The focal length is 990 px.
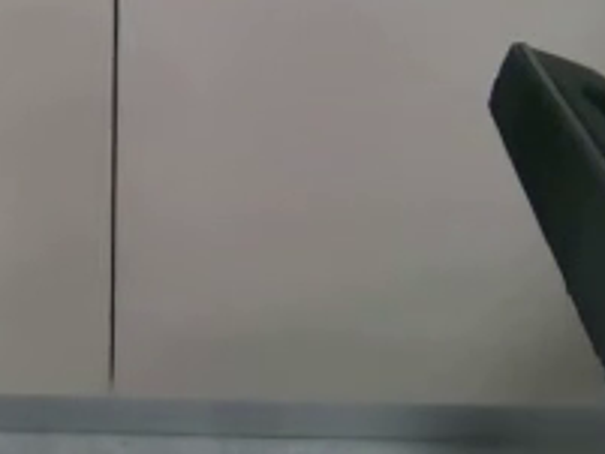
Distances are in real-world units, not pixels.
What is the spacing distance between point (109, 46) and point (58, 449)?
16.41 inches

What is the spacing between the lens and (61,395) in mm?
778

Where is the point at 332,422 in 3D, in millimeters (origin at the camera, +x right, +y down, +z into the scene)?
(20, 165, 885)

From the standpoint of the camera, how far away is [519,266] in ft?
2.468

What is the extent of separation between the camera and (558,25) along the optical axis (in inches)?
24.60

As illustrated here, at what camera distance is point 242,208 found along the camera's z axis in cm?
68.3

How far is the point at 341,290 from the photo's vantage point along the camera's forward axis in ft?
2.447

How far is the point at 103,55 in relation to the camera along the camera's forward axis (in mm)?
586

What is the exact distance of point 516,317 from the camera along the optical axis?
787 millimetres

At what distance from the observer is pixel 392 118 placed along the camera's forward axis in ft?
2.136

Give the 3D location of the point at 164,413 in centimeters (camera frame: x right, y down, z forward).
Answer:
(-12.1, 16.0, 85.7)

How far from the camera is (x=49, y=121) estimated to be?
2.003 ft

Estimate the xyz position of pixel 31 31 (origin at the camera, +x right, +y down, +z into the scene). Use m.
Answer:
(-0.161, -0.117, 0.567)
